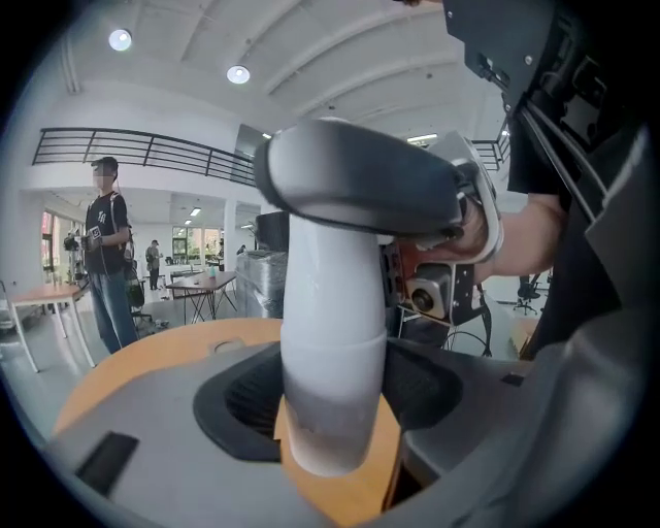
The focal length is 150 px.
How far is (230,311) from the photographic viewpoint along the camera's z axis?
3.059 metres

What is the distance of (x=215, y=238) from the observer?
26.939 ft

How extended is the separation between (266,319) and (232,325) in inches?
8.95

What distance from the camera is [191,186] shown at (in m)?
3.297

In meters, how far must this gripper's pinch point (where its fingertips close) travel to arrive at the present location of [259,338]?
0.825

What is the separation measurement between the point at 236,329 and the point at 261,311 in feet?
2.635

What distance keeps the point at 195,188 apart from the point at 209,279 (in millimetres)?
3498

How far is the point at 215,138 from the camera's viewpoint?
360.4cm

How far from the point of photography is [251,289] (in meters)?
1.647

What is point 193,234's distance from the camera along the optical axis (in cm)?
746.3

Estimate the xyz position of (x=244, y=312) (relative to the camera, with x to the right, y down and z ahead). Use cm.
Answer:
(-104.6, 64.9, 174.6)

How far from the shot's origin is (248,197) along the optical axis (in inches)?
188.59

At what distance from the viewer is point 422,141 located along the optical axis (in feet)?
18.898

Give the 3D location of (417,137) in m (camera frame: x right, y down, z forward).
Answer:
(4.225, -5.933, 5.702)

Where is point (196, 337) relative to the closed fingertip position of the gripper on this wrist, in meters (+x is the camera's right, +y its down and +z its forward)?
(-0.732, 0.367, 0.535)

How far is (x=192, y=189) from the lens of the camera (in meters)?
3.339

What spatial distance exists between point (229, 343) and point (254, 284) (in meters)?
1.162

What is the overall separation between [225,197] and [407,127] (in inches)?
320.03

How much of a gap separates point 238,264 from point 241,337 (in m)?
1.300

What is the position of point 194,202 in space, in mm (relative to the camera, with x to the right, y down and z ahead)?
(-5018, -2181, 4524)
